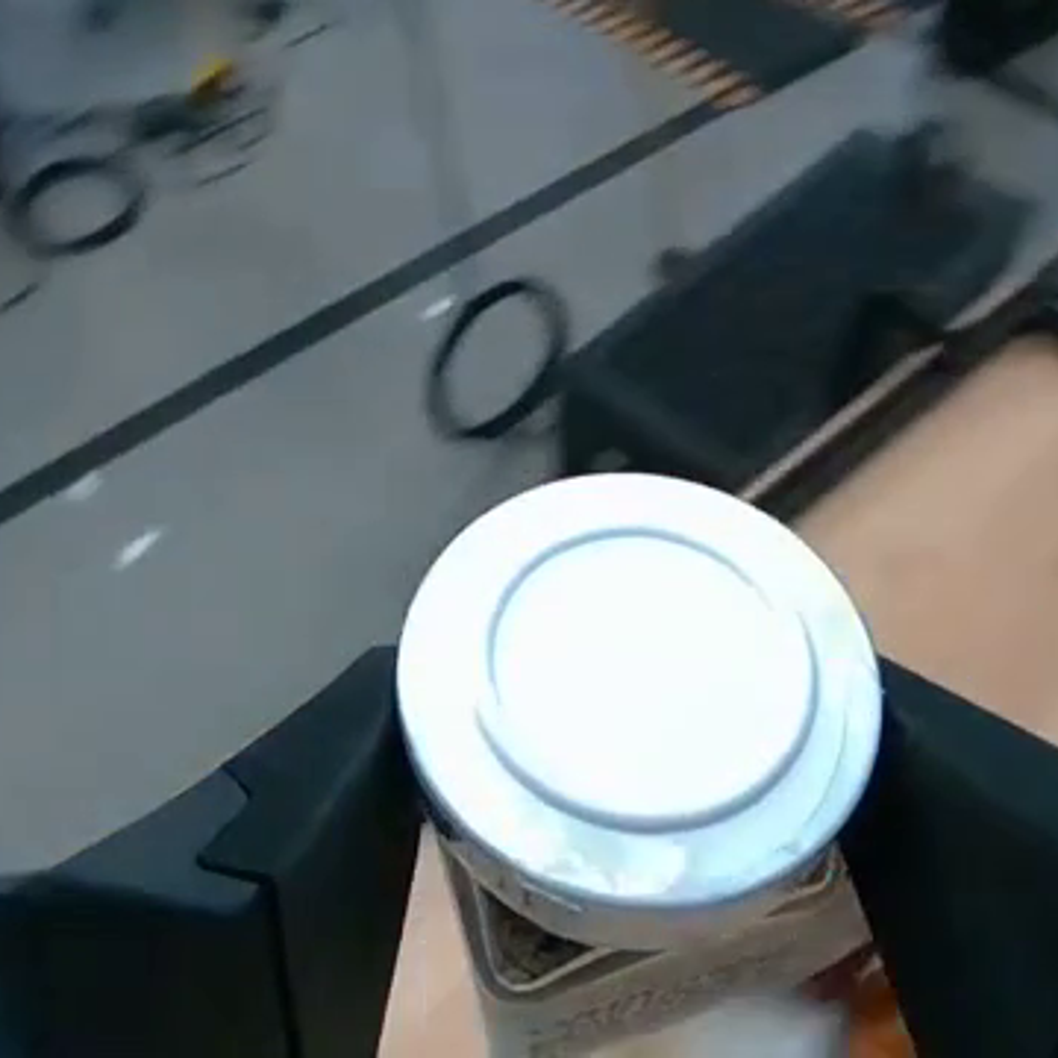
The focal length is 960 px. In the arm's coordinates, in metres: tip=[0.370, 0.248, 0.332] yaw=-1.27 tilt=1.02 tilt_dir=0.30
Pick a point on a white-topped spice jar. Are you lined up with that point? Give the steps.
White-topped spice jar: at (642, 692)
Going straight down, the gripper lands at: (615, 704)
Gap right in the image ≈ 0.000 m
Gap up in the image ≈ -0.010 m
Image right, in the arm's axes = (cos(yaw), sin(yaw)) = (cos(-1.27), sin(-1.27)) = (0.296, -0.955)
Image up, in the arm's axes = (-sin(yaw), cos(yaw)) = (0.955, 0.296)
Move = gap right · image right + gap up · image up = 0.000 · (0.296, -0.955) + (-0.010) · (0.955, 0.296) = (-0.010, -0.003) m
New position = tip + move = (0.370, 0.248) + (-0.010, -0.003) = (0.360, 0.245) m
Distance to move = √((-0.010)² + (-0.003)²) = 0.010 m
Lined up (within 0.02 m)? 0.010 < 0.02, so yes
